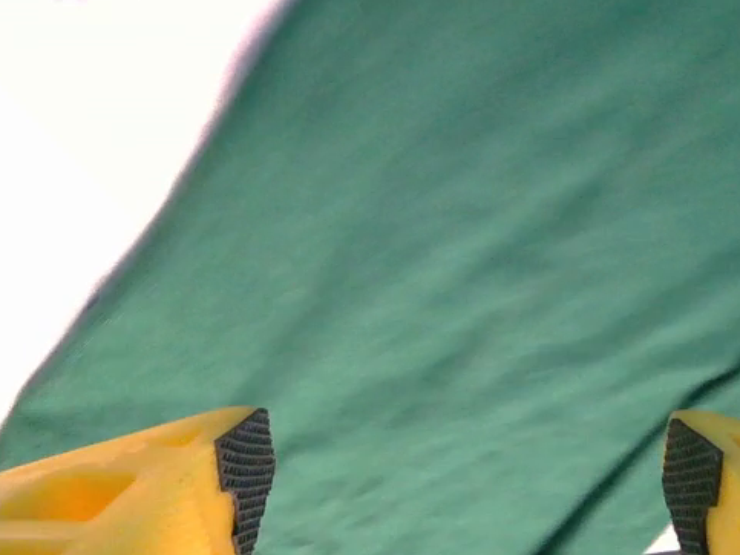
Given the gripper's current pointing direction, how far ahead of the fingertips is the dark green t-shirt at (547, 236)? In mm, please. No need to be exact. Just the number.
110
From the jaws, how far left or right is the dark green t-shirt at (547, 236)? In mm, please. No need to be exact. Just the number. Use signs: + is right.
+28
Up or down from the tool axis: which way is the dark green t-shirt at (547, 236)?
down
